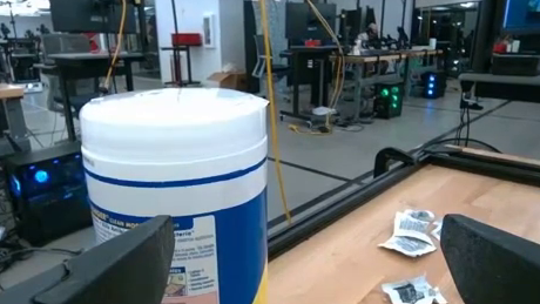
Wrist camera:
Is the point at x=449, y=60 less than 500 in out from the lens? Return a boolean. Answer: true
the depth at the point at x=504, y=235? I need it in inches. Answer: ~3.5 in
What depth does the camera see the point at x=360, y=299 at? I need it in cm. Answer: ~36.6 cm
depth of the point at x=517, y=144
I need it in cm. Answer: ~347.2 cm
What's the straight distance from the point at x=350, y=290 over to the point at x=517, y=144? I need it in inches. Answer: ~149.5 in
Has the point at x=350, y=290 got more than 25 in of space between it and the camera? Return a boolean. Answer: false
